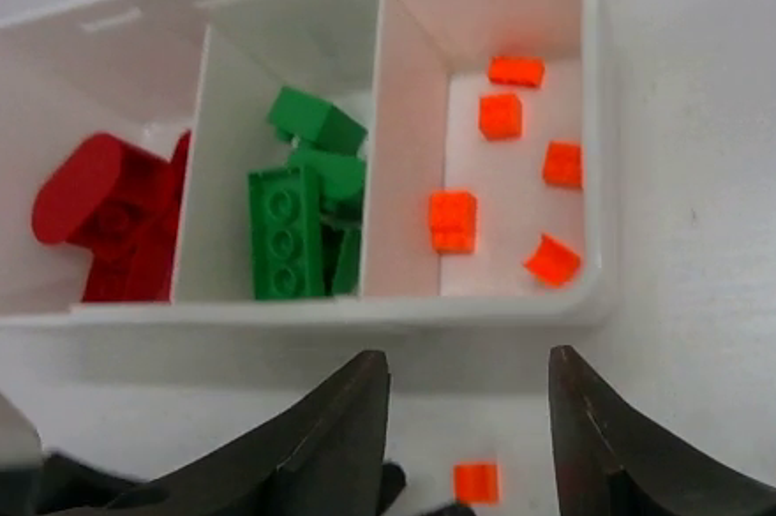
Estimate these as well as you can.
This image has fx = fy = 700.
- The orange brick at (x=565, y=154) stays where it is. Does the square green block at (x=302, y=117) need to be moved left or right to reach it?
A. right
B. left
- A.
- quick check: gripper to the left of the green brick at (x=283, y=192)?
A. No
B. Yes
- A.
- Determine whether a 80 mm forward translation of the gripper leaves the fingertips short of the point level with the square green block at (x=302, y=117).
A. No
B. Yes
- B.
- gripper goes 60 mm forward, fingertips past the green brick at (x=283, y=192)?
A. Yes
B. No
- B.
